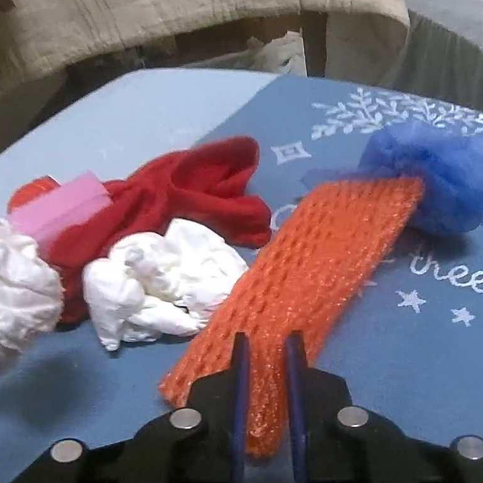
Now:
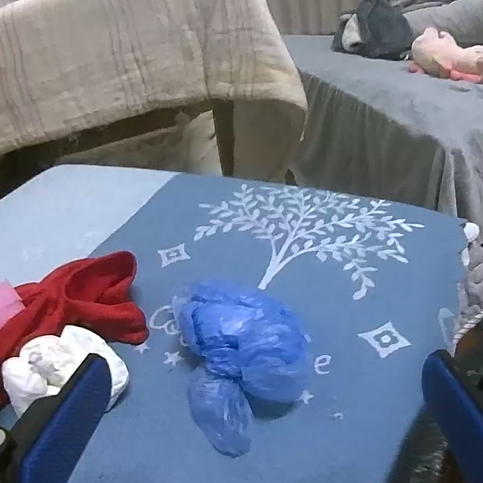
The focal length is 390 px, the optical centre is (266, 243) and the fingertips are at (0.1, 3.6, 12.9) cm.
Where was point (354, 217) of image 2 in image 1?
out of view
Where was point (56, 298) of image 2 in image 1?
[155, 190]
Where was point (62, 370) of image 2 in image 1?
[168, 275]
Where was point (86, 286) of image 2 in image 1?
[194, 176]
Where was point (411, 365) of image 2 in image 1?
out of view
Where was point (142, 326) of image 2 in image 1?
[264, 226]
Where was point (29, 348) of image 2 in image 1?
[123, 246]
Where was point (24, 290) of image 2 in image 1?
[110, 185]
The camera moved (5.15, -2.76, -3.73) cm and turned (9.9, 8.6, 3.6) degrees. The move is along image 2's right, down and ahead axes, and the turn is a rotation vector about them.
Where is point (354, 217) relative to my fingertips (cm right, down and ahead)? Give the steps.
In image 1: out of view, so can't triangulate
Estimated depth ≈ 35.4 cm
Right of the camera ≈ 8.1 cm
Down from the camera ≈ -2.5 cm
Offset = (right, down, depth) - fingertips = (8.1, -2.5, 35.4) - (0.1, 3.6, 12.9) = (8.0, -6.1, 22.5) cm
If I closed now, would that point be between the fingertips? no
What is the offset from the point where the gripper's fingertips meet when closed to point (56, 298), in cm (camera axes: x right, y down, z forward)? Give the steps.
In image 1: (155, 190)
Lens distortion: too large to triangulate
Estimated depth ≈ 24.9 cm
Right of the camera ≈ -15.1 cm
Down from the camera ≈ 3.9 cm
Offset = (right, down, depth) - fingertips = (-15.1, 3.9, 24.9) - (0.1, 3.6, 12.9) = (-15.2, 0.3, 12.0) cm
If I closed now, would that point be between the fingertips? no
